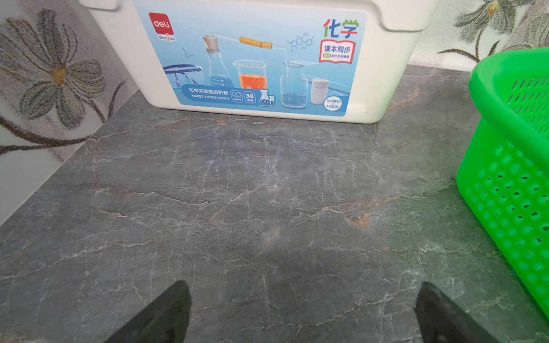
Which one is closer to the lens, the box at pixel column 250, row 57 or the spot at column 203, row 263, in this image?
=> The spot at column 203, row 263
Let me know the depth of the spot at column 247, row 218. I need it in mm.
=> About 195 millimetres
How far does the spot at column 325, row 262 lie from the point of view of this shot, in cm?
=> About 17.1 centimetres
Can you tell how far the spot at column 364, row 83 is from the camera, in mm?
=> About 208 millimetres
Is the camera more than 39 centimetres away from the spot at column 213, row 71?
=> No
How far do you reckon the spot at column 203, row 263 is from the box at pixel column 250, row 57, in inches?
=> About 6.4 inches
